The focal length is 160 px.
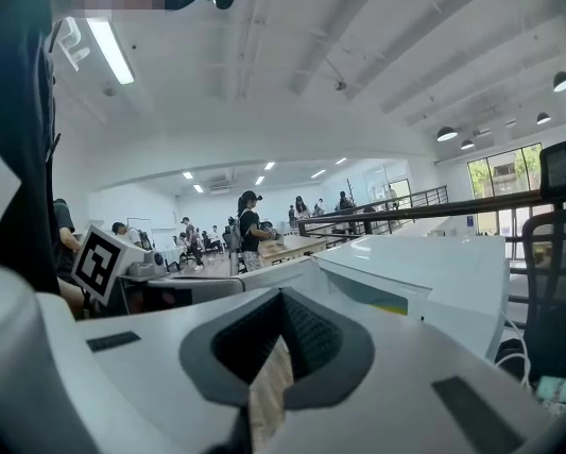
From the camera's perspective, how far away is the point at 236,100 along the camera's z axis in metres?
2.33

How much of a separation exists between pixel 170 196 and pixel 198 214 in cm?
131.5

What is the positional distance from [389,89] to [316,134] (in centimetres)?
218.6

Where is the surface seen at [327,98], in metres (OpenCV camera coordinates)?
(0.996, -2.803, 2.825)

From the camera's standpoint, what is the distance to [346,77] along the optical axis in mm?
2288

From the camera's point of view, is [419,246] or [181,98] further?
[181,98]

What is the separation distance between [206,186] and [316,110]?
396.6cm

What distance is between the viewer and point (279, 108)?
2621mm

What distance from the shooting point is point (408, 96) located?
8.147 ft

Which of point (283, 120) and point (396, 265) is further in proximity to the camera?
point (283, 120)

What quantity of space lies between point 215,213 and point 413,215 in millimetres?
5290

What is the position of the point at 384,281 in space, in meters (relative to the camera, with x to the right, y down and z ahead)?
(0.177, 0.098, 0.251)

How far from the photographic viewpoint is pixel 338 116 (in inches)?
118.74

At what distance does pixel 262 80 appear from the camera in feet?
6.99

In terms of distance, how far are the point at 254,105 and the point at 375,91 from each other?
2.81m

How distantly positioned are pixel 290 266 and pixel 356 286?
0.27 metres

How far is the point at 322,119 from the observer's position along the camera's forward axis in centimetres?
291.0

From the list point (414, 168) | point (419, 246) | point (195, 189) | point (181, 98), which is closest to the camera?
point (419, 246)

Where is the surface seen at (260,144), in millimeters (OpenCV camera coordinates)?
(-394, -1446, 2576)

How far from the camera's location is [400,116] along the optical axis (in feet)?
10.91

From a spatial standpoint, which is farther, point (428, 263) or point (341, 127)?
point (341, 127)

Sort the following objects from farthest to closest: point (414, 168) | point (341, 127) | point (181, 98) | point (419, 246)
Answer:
point (414, 168) > point (341, 127) > point (181, 98) > point (419, 246)

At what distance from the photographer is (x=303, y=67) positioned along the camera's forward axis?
1978 mm
